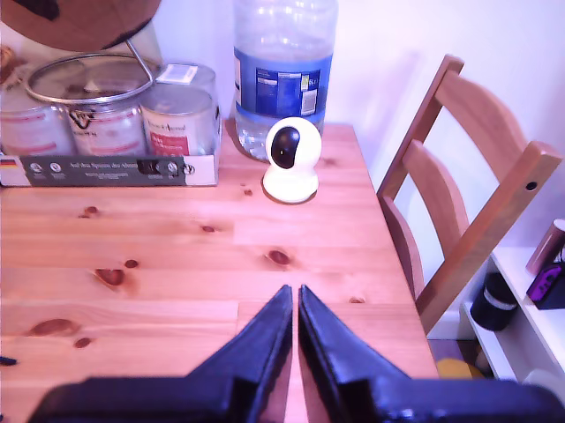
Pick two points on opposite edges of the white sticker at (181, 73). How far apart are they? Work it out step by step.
Actual size ~ 5.2 cm
Endpoints: (162, 72), (195, 75)
Apparent size = sqrt((195 - 162)**2 + (75 - 72)**2) = 33 px
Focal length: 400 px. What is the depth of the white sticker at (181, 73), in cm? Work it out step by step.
Distance from the camera = focal length * actual size / apparent size = 400 * 5.2 / 33 = 63.0 cm
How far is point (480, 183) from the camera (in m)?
0.958
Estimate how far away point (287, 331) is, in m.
0.109
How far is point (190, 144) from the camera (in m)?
0.572
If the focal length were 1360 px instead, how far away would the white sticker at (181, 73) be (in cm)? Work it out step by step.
Distance from the camera = focal length * actual size / apparent size = 1360 * 5.2 / 33 = 214.3 cm
